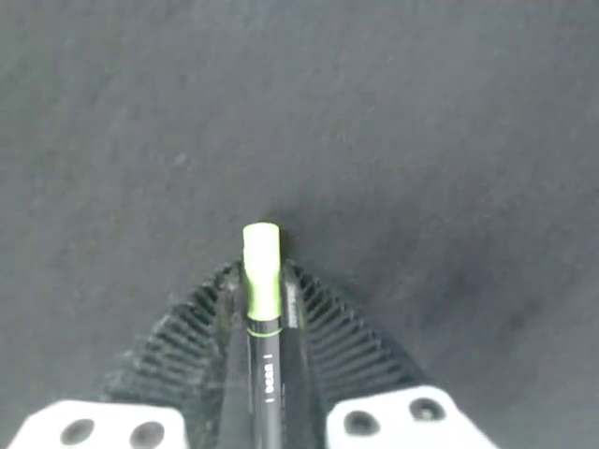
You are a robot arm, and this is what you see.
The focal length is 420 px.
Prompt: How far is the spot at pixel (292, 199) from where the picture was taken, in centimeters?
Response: 12.2 centimeters

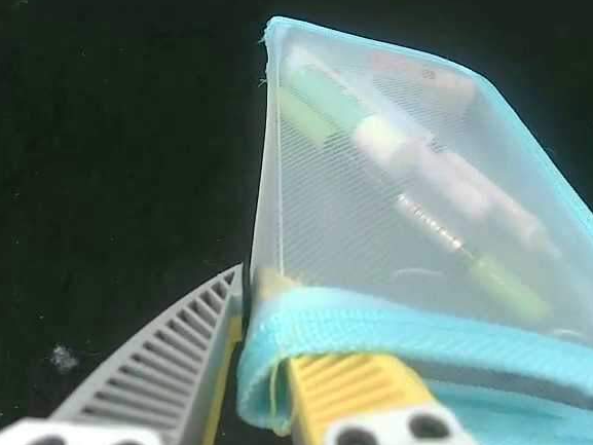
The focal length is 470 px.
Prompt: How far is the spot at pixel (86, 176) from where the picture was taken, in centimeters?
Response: 24.2 centimeters

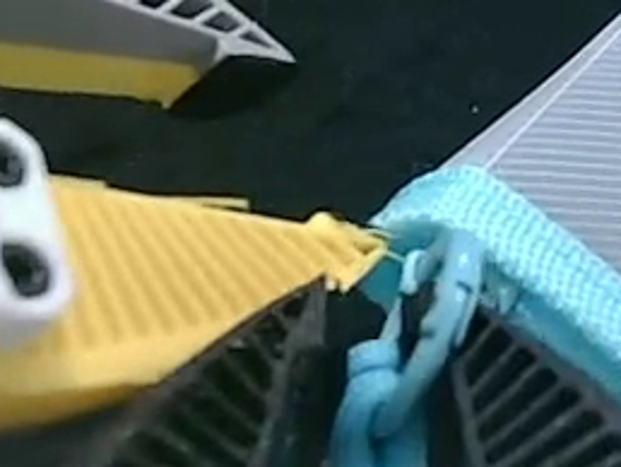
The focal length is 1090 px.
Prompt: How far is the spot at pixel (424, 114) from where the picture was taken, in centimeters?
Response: 24.3 centimeters

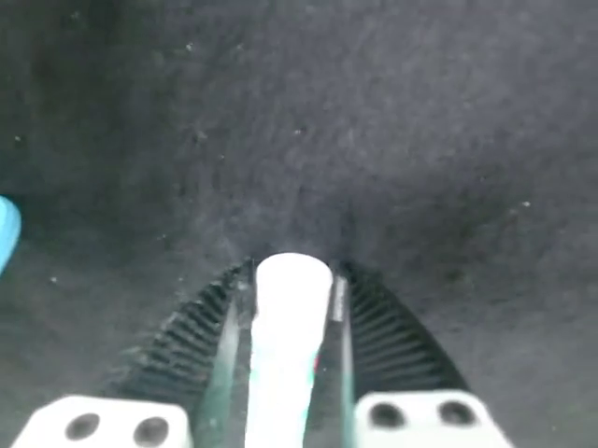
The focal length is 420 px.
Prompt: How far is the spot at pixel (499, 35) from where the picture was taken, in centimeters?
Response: 9.0 centimeters

